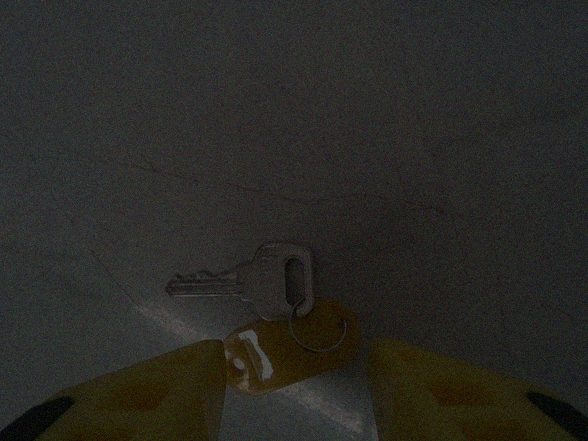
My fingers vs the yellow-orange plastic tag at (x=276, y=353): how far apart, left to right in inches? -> left by 0.2 inches
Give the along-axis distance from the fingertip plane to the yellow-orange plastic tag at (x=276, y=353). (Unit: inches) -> 0.6 inches
